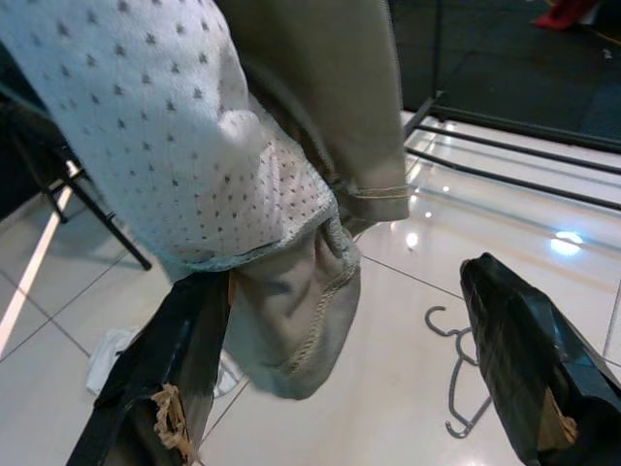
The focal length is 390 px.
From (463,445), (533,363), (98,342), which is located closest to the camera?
(533,363)

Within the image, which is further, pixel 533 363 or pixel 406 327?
pixel 406 327

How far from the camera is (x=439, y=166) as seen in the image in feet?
3.541

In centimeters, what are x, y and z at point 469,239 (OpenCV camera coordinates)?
(36.6, 2.5, 90.8)

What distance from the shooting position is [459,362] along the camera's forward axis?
0.738m

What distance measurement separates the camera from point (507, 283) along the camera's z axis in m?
0.084

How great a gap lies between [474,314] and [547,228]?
3.062 feet

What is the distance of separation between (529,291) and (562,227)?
0.953m

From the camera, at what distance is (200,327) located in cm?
7.7

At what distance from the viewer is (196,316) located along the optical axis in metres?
0.076

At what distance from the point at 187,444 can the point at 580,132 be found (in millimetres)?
1255

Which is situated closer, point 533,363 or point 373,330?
point 533,363

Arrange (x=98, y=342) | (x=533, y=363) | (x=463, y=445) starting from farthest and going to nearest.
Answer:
1. (x=98, y=342)
2. (x=463, y=445)
3. (x=533, y=363)

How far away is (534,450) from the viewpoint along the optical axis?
0.071m

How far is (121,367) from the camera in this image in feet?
0.225

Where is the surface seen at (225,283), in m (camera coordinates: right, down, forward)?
(-0.018, 0.012, 0.082)

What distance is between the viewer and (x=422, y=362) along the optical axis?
75.1 centimetres

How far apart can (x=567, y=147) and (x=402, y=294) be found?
62.2cm

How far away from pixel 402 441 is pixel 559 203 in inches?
25.64

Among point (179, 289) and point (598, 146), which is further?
point (598, 146)

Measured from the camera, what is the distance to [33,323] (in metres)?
0.975

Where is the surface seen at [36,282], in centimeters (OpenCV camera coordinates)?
(-74.4, 14.7, 106.3)

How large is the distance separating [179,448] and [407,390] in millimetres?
731
